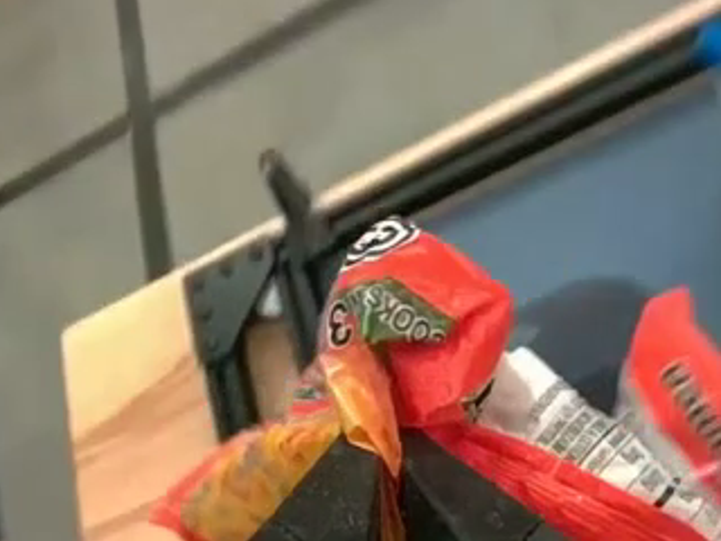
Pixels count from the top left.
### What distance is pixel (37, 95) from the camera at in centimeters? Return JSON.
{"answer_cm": 202.2}

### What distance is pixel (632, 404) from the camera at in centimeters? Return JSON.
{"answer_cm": 22.7}

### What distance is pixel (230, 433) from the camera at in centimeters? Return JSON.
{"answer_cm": 38.3}

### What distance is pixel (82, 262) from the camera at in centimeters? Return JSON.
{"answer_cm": 170.7}

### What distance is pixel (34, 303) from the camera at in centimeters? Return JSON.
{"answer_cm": 172.6}

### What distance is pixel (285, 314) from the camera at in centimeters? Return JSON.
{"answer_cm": 39.8}

